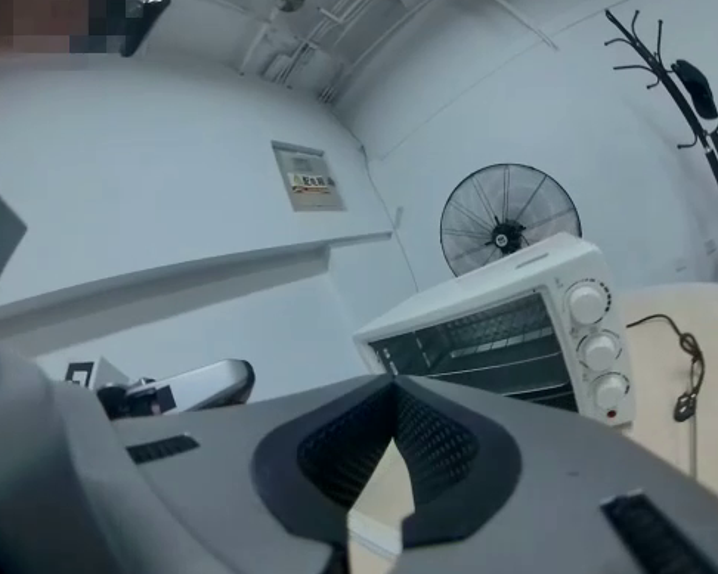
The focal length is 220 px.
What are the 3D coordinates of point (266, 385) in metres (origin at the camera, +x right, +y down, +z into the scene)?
(-0.439, 0.466, 1.004)

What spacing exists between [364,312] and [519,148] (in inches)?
58.61

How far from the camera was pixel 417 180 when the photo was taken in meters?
1.613

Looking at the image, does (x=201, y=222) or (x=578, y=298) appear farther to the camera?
(x=201, y=222)

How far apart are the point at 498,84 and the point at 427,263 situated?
1.464 m

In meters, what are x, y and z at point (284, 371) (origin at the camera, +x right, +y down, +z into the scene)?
(-0.373, 0.417, 1.080)

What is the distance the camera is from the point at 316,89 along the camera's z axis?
67.05 inches

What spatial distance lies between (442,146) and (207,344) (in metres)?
1.889

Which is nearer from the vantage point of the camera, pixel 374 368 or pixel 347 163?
pixel 374 368

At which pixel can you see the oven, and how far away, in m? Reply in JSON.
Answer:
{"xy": [503, 320], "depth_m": 0.461}

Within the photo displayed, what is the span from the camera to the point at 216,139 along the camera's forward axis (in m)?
1.007

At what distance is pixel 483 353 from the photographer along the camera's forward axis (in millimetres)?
494

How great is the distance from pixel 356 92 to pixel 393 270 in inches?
69.67

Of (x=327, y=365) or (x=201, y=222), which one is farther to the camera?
(x=327, y=365)

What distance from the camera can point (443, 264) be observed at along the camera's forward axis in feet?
5.442

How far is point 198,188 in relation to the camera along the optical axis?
2.939ft

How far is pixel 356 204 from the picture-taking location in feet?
5.275

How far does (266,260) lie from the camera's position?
1212 mm
